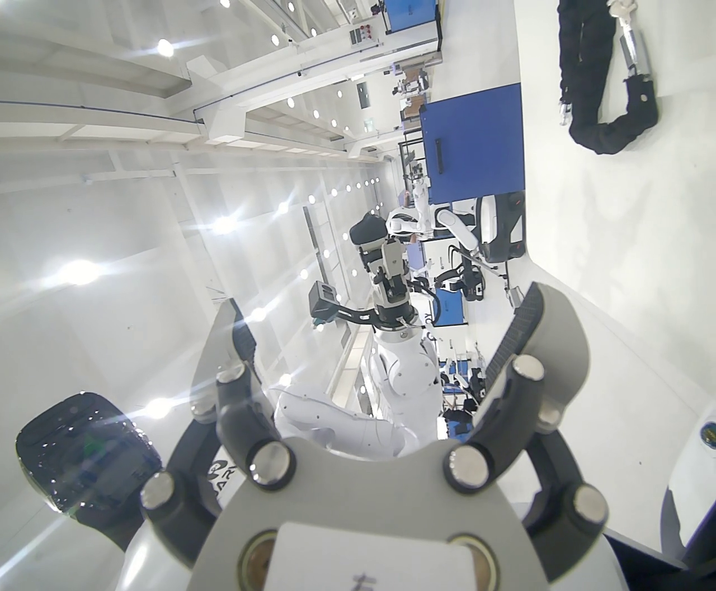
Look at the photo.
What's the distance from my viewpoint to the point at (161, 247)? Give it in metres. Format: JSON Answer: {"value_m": 3.6}
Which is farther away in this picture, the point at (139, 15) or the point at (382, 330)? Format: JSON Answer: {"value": "point at (139, 15)"}
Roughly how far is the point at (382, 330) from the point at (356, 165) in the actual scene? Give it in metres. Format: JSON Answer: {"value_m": 7.1}
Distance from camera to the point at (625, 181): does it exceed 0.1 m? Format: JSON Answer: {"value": true}
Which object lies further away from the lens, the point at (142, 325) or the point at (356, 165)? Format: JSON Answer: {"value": "point at (356, 165)"}
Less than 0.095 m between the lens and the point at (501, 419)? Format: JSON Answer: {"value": true}
